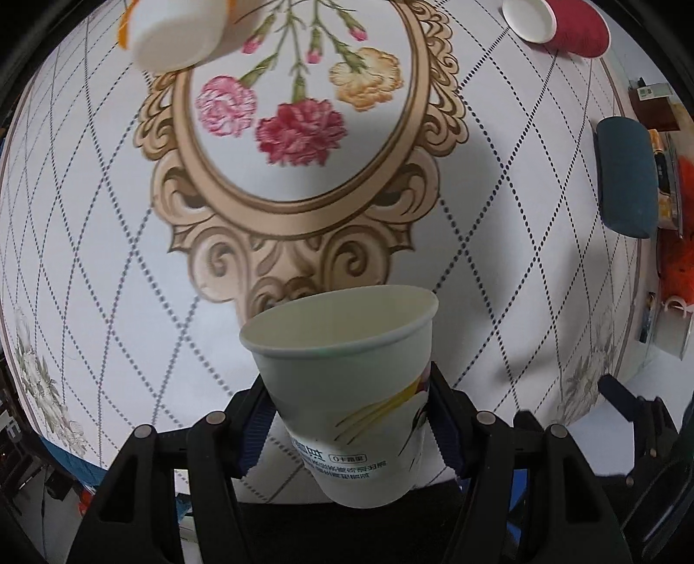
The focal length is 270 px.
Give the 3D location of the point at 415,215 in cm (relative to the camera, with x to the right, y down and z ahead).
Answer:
(3.8, -4.5, 14.3)

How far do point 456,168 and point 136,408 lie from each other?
285 millimetres

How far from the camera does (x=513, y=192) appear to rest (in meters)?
0.15

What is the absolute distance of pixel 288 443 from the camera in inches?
6.44

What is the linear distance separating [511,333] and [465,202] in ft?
0.33

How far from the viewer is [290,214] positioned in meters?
0.14

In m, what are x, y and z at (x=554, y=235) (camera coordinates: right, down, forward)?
(0.159, -0.045, 0.157)

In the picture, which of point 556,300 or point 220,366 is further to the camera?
point 556,300

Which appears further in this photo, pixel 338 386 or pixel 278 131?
pixel 278 131

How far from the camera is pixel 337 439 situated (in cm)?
7.8

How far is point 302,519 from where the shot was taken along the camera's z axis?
0.577 feet

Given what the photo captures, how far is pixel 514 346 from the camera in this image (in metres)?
0.17

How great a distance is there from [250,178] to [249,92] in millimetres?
58

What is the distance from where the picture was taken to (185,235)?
12.9 centimetres

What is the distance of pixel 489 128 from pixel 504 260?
9.2 centimetres

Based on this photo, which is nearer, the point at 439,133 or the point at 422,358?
the point at 422,358

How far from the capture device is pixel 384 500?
0.305 feet

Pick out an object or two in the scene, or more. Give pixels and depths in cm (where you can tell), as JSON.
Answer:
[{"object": "box", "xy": [650, 91]}, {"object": "paper cup", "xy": [347, 382], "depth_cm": 7.1}]
